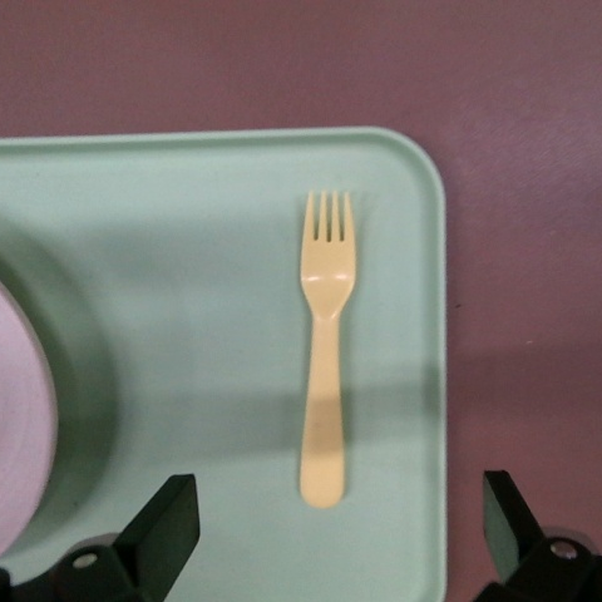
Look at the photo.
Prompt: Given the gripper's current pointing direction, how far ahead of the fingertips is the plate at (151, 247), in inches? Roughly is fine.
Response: 3

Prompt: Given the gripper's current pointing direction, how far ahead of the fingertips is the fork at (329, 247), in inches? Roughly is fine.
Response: 3

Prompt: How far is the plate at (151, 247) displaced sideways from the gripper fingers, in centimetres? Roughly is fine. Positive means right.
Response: -9

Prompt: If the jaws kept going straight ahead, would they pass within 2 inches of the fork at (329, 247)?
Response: no

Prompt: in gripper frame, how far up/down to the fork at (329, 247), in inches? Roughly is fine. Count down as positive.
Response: -3

